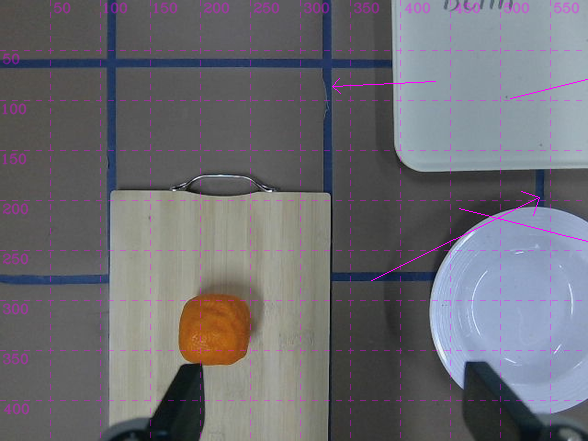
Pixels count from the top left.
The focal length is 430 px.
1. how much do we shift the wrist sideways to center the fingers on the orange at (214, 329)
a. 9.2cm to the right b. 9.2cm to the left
b. 9.2cm to the left
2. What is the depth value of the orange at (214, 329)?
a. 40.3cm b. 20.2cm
a. 40.3cm
